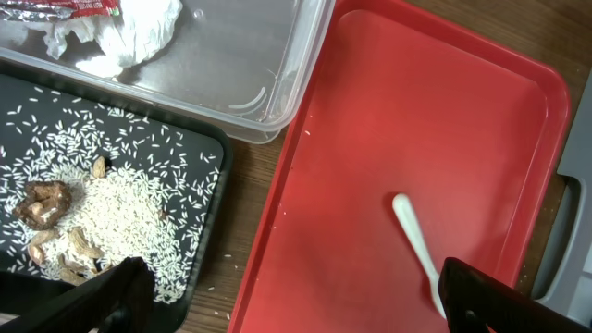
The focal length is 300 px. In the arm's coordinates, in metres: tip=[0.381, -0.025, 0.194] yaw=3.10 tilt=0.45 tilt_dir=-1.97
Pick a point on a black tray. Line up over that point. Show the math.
Black tray: at (25, 290)
Spot straight below the gripper: (261, 192)
Gap right in the image: about -0.203 m
Gap up in the image: about -0.083 m
Image right, in the arm's axes = (cos(yaw), sin(yaw)) = (cos(3.10), sin(3.10)) = (-0.999, 0.042)
Image up, in the arm's axes = (-sin(yaw), cos(yaw)) = (-0.042, -0.999)
Move = gap right * image right + gap up * image up = -0.203 * (-0.999, 0.042) + (-0.083) * (-0.042, -0.999) = (0.206, 0.074) m
Target = tip + move = (0.381, -0.025) + (0.206, 0.074) = (0.587, 0.049) m
Distance to move = sqrt(0.206^2 + 0.074^2) = 0.219 m
Already lined up (within 0.02 m)? 0.219 >= 0.02, so no
